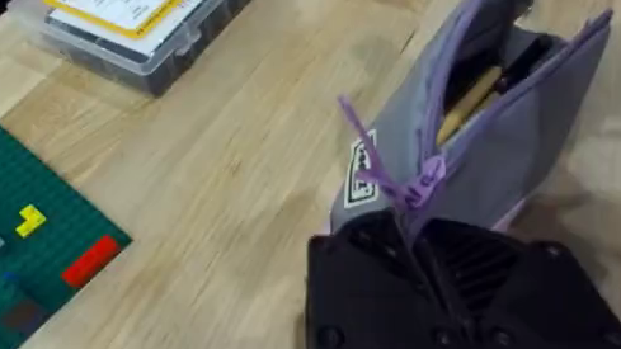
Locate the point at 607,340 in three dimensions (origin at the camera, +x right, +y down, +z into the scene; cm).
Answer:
(8.1, 4.5, 12.7)

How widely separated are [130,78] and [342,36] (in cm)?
16.7

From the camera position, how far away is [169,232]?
0.914ft

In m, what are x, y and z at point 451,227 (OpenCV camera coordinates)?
(0.052, 0.020, 0.172)

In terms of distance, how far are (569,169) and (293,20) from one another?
23.4 centimetres

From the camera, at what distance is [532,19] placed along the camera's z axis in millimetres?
386

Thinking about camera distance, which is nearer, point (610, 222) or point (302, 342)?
point (302, 342)

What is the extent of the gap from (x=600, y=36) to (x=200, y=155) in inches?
9.16

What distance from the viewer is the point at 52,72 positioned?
351 mm

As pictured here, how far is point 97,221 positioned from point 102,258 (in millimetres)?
30

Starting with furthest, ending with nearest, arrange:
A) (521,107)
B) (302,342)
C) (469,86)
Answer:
(469,86) > (302,342) > (521,107)

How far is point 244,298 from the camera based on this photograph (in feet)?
0.843

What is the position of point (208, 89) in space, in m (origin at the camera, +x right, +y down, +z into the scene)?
(-0.075, -0.063, 0.342)

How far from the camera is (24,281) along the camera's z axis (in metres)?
0.256

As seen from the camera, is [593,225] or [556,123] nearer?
[556,123]

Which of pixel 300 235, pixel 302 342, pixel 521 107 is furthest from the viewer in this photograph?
pixel 300 235

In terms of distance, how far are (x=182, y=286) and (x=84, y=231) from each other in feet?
0.231

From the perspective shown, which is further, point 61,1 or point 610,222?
point 61,1

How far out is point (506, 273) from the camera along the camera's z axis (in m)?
0.150

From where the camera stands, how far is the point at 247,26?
0.380 m

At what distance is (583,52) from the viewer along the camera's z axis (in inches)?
8.36

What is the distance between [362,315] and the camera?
0.132 m

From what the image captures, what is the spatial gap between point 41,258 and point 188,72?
16.6 cm
